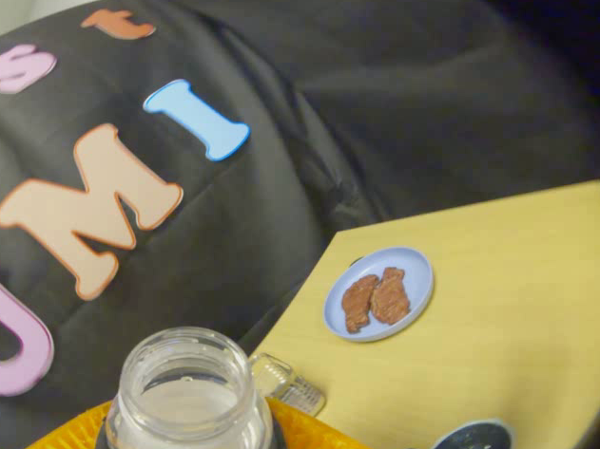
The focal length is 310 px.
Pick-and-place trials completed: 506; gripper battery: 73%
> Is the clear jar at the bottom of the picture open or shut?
The clear jar is open at the top.
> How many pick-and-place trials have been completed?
506 trials
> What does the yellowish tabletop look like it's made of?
It looks like light-coloured wood or a wood-look laminate.
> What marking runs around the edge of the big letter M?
It has a darker orange outline around its paler, peach-coloured face.
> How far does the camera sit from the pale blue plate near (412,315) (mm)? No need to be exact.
Roughly 423 millimetres from the viewpoint.
